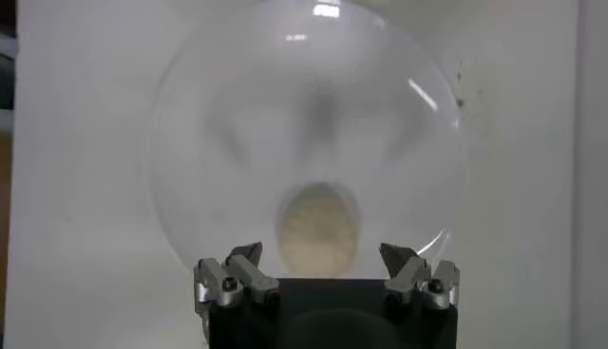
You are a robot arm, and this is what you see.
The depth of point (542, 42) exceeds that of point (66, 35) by 5.9cm.
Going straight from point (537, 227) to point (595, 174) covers 8.4cm.
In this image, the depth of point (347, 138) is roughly 30.9cm.
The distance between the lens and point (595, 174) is 33.6cm.
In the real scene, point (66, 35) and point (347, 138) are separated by 27.8cm, point to point.
